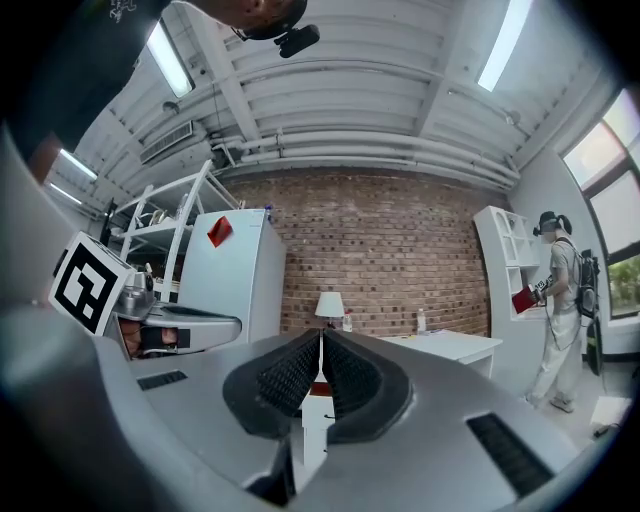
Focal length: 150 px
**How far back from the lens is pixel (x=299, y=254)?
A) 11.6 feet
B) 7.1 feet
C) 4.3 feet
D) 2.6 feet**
C)

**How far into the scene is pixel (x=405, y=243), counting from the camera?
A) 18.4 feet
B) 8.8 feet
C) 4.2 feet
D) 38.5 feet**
C)

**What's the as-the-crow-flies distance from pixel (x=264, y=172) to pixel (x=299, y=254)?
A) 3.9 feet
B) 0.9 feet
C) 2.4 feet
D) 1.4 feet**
A)

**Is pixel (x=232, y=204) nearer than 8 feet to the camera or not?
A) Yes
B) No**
A)

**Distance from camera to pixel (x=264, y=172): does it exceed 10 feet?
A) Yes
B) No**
B)

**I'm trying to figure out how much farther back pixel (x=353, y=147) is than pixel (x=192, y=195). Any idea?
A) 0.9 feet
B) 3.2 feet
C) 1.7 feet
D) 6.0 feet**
C)

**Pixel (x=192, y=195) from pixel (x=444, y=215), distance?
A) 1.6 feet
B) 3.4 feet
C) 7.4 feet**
C)

